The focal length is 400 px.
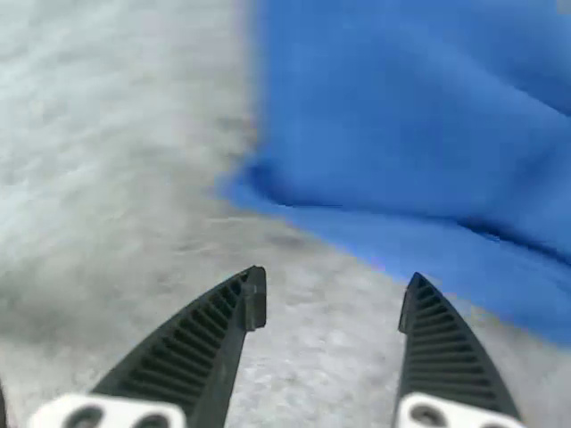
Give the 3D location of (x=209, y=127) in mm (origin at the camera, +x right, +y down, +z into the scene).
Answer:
(-41, -42, 194)

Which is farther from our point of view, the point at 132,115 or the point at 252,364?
the point at 252,364

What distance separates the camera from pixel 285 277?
8.67 inches

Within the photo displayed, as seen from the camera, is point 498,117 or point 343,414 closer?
point 498,117

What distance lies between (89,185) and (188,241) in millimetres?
56

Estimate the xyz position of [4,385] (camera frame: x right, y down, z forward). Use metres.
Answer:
(-0.175, 0.104, 0.242)

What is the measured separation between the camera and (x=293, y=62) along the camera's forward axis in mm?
185

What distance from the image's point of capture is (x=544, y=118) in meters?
0.19

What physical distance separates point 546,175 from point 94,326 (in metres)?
0.26

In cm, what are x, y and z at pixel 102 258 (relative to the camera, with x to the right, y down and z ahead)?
(-10.2, 2.3, 21.5)

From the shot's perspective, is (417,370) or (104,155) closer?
(417,370)

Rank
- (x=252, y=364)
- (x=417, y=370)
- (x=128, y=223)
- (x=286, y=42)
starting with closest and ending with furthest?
(x=417, y=370) < (x=286, y=42) < (x=128, y=223) < (x=252, y=364)

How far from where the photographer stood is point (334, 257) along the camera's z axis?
0.711ft

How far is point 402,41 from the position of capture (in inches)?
7.22

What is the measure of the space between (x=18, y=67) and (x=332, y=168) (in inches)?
6.07

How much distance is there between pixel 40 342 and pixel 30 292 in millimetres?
33

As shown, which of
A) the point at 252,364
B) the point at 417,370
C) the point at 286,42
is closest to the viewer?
the point at 417,370

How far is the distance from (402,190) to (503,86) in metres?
0.07

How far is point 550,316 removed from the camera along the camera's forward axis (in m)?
0.23

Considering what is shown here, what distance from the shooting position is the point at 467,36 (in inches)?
7.20

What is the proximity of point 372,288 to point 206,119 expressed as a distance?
12.5 cm

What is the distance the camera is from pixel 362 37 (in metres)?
0.18

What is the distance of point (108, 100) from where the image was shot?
19.0 cm
